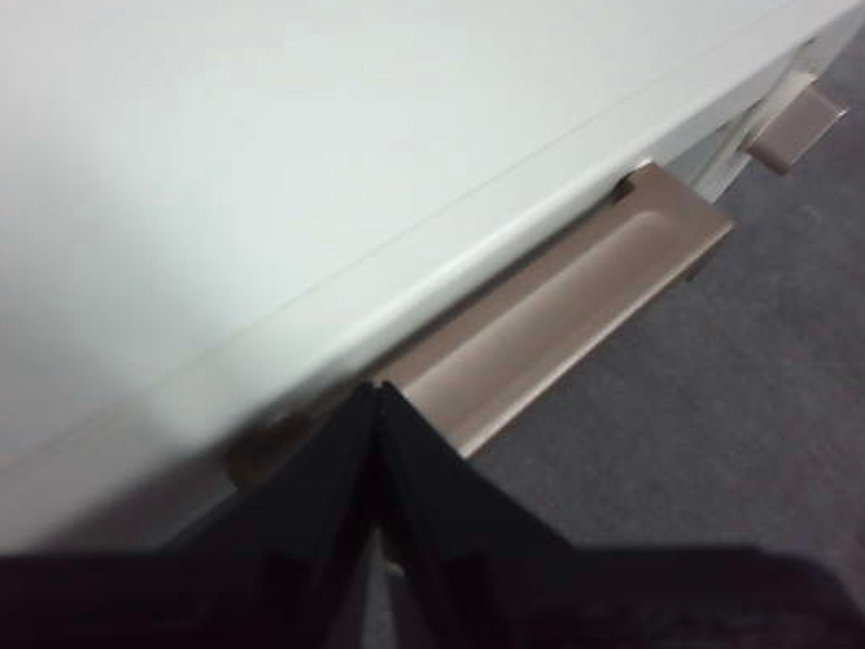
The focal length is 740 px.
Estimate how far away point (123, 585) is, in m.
0.054
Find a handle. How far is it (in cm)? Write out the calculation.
Location: (575, 295)
Edge pixels: (526, 267), (593, 348)
Size in pixels = sqrt((593 - 526)^2 + (348 - 267)^2) = 105 px
Physical size: about 2.3 cm
Distance = focal length * physical size / size in pixels = 740 * 2.3 / 105 = 16.2 cm
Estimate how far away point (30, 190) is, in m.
0.144
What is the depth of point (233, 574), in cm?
5.6
